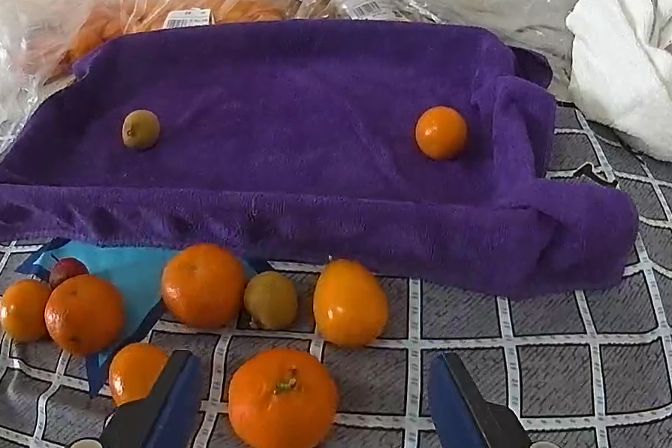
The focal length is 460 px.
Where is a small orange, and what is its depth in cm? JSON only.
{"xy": [440, 133], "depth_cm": 25.1}
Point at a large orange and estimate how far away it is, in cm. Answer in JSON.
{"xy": [281, 395], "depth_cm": 15.5}
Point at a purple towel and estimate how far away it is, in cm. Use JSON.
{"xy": [286, 150], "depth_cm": 28.3}
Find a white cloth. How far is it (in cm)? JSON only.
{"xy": [640, 79], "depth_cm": 23.1}
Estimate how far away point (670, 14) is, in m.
0.233
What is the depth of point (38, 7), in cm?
38.7
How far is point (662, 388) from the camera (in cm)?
15.7
